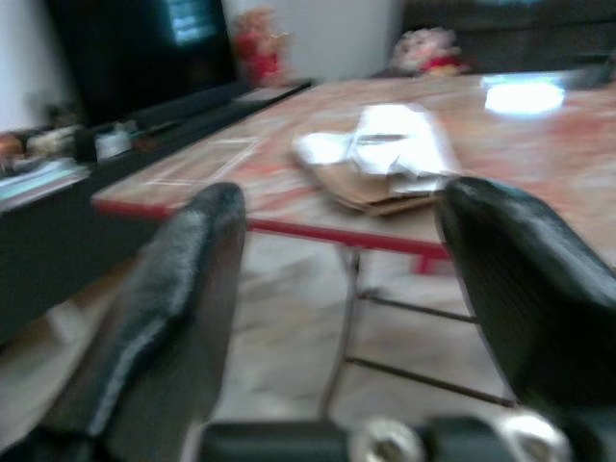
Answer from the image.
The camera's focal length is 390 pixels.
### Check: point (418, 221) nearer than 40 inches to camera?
yes

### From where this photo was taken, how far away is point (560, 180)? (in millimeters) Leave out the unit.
422

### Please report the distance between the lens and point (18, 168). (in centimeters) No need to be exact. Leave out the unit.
104

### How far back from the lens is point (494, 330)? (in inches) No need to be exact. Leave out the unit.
3

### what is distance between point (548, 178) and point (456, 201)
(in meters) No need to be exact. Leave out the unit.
0.42

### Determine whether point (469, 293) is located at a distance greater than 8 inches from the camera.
no

